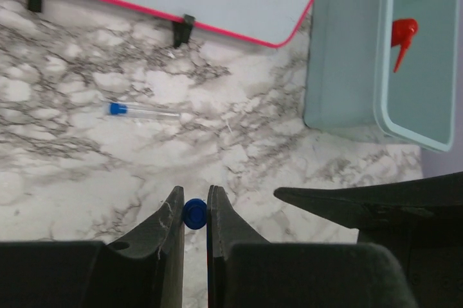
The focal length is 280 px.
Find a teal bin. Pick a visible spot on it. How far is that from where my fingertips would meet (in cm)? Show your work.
Where the fingertips would meet: at (199, 192), depth ≈ 14.9 cm
Teal bin: at (370, 104), depth ≈ 34.8 cm
Ahead = object depth - fingertip depth = 34.8 - 14.9 = 19.9 cm
Right of the fingertips ≈ 20.5 cm
Down from the fingertips ≈ -8.6 cm
Distance = √(ahead² + right² + down²) = √(19.9² + 20.5² + (-8.6)²) = 29.8 cm
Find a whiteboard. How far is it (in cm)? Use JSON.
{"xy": [262, 22], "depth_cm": 36.0}
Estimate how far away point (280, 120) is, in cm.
44.3
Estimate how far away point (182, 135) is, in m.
0.354
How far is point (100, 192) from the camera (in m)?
0.303
